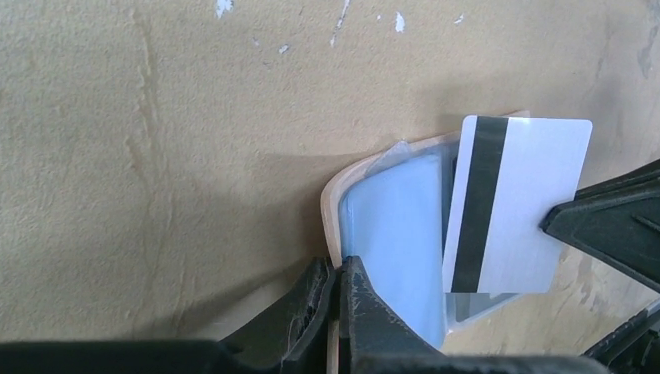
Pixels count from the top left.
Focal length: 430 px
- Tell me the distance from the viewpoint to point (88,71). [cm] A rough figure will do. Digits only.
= 11
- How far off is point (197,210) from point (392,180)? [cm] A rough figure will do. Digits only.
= 7
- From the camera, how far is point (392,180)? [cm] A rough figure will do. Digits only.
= 16
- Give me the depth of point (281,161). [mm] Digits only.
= 146
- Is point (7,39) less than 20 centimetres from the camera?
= yes
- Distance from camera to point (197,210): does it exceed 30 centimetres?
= no
